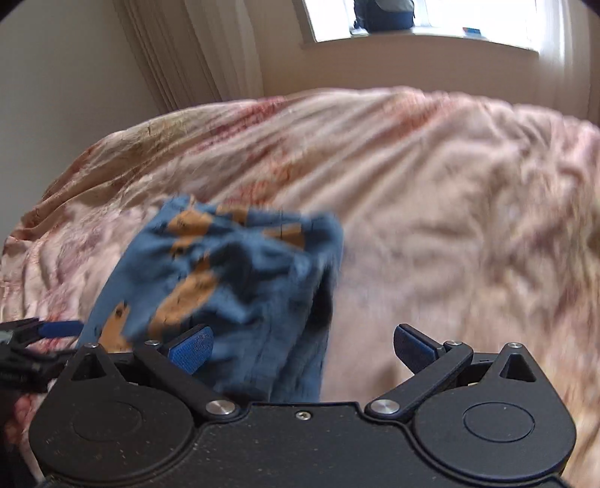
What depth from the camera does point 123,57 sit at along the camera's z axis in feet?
4.49

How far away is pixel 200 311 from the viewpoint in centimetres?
17.0

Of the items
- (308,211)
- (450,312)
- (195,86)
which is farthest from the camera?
(195,86)

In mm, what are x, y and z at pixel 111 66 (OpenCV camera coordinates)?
(-1405, -1403, 1313)

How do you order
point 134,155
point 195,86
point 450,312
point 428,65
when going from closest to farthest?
point 450,312 < point 134,155 < point 428,65 < point 195,86

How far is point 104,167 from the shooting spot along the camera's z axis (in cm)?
46.4

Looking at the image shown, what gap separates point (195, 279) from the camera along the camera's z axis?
201mm

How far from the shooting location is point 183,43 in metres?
1.31

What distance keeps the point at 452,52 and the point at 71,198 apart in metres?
1.61

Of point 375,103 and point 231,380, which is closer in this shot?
point 231,380

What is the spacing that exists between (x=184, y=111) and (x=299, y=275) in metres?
0.50

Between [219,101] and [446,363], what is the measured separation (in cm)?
203.9

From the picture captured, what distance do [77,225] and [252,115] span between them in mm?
382

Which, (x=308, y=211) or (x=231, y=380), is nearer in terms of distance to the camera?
(x=231, y=380)

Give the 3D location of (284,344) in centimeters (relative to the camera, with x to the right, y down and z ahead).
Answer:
(-1.0, 4.5, 14.2)

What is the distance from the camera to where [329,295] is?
162 millimetres

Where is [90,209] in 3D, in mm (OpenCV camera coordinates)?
(-431, -100, 441)

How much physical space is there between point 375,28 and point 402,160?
4.837 feet

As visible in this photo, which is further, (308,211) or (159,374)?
(308,211)

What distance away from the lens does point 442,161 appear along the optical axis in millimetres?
237

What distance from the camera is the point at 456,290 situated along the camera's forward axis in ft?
0.56

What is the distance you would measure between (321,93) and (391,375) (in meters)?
0.42

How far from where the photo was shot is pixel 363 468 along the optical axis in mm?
40
